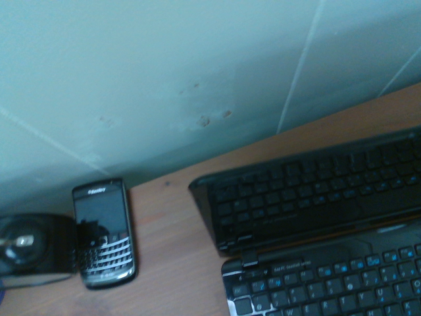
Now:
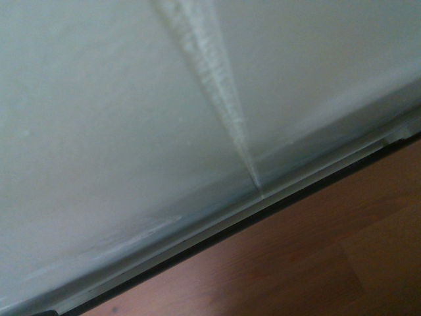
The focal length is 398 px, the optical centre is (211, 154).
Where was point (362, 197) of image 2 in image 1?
[364, 122]
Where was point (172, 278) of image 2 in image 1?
[214, 162]
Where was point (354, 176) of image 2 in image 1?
[360, 106]
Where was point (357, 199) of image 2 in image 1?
[360, 123]
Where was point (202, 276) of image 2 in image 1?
[238, 163]
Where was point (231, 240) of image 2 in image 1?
[262, 141]
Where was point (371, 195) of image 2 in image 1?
[371, 120]
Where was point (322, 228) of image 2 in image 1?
[332, 140]
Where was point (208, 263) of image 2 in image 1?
[243, 154]
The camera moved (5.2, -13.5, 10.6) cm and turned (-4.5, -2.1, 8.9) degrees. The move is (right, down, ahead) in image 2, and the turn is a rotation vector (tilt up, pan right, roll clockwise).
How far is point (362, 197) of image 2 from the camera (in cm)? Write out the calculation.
Match in image 1: (364, 122)
Lens distortion: small
Without the rotation = (364, 122) rotated by (4.5, 2.1, -8.9) degrees = (373, 64)
Parallax in y = 64 − 197 = -133 px
Pixels from centre = 64 − 154 = -90 px
Depth = (focal length × move down − pixels from centre × move ahead) ÷ parallax = (398 × (-13.5) − (-90) × 10.6) ÷ (-133) = (-5373 − (-954)) ÷ (-133) = -4419 ÷ (-133) = 33.2 cm
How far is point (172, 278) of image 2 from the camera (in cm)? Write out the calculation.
Match in image 1: (214, 162)
Lens distortion: small
Without the rotation = (214, 162) rotated by (4.5, 2.1, -8.9) degrees = (227, 129)
Parallax in y = 129 − 278 = -149 px
Pixels from centre = 129 − 154 = -25 px
Depth = (focal length × move down − pixels from centre × move ahead) ÷ parallax = (398 × (-13.5) − (-25) × 10.6) ÷ (-149) = (-5373 − (-265)) ÷ (-149) = -5108 ÷ (-149) = 34.3 cm
